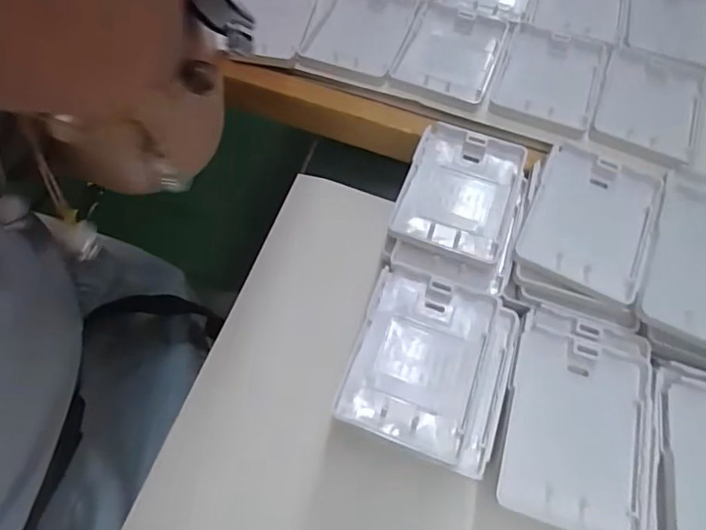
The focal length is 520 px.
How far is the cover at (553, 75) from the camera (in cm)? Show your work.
Edges: (499, 68), (597, 97)
Physical span ≈ 7.2 cm
Apparent span = sqrt((597 - 499)^2 + (97 - 68)^2) = 102 px
Depth = focal length * physical span / apparent span = 520 * 7.2 / 102 = 36.7 cm
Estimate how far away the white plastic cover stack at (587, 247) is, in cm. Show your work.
Edges: (613, 161), (567, 307)
Physical span ≈ 8.8 cm
Apparent span = sqrt((613 - 567)^2 + (307 - 161)^2) = 153 px
Depth = focal length * physical span / apparent span = 520 * 8.8 / 153 = 29.9 cm
